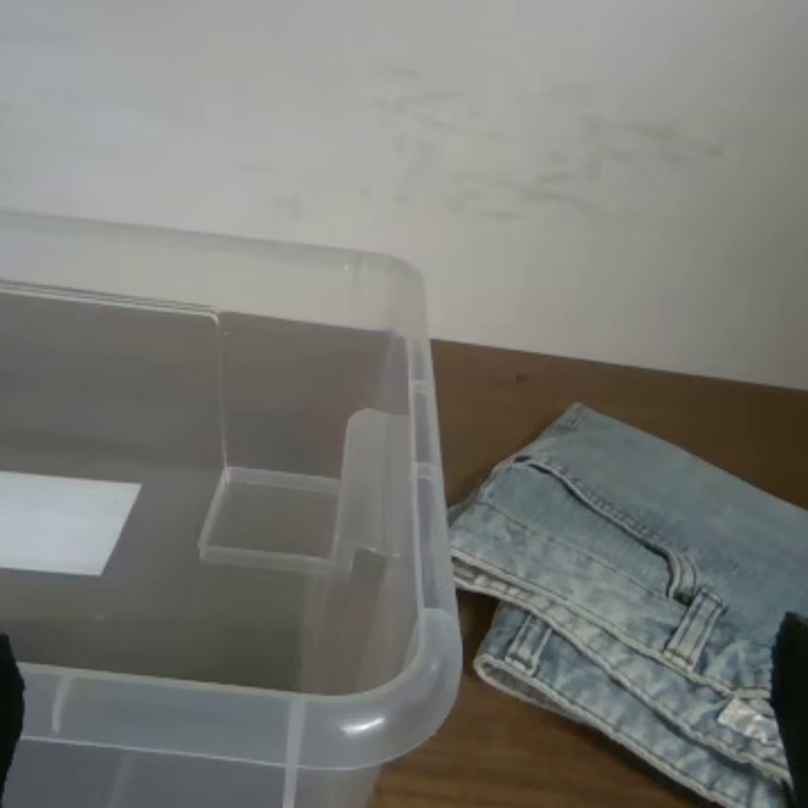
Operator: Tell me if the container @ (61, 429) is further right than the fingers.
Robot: No.
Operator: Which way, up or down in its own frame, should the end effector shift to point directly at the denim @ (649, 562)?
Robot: Down.
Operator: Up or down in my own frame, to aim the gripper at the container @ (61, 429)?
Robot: Down.
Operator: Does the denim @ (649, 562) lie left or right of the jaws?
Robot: Right.
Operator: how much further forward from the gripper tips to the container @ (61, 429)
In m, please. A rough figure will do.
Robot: 0.29 m.
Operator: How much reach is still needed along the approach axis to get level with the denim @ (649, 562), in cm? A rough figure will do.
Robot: 22 cm.
